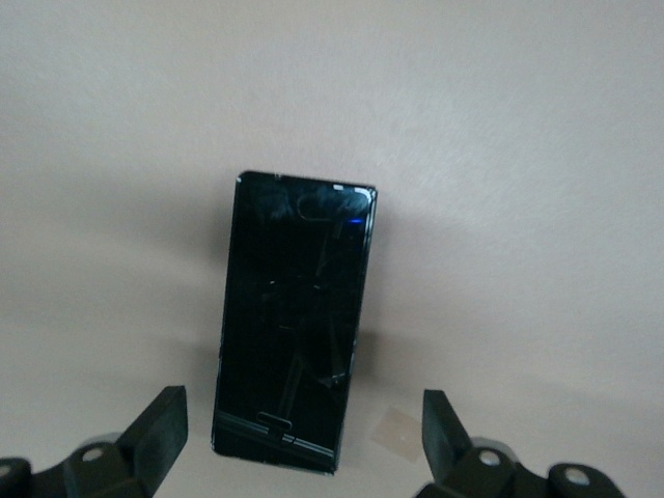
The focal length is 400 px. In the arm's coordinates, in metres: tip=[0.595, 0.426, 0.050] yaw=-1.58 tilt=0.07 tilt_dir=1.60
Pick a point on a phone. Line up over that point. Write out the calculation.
Phone: at (301, 232)
Where the gripper would land: (313, 375)
Gap right in the image ≈ -0.005 m
Gap up in the image ≈ 0.065 m
Image right, in the arm's axes = (cos(yaw), sin(yaw)) = (cos(-1.58), sin(-1.58)) = (-0.009, -1.000)
Image up, in the arm's axes = (-sin(yaw), cos(yaw)) = (1.000, -0.009)
Move = gap right × image right + gap up × image up = -0.005 × (-0.009, -1.000) + 0.065 × (1.000, -0.009) = (0.065, 0.004) m
Goal = tip + move = (0.595, 0.426) + (0.065, 0.004) = (0.660, 0.430) m
Length of the move = √(0.065² + 0.004²) = 0.065 m
Lined up before the move (within 0.02 m)? 0.065 ≥ 0.02, so no
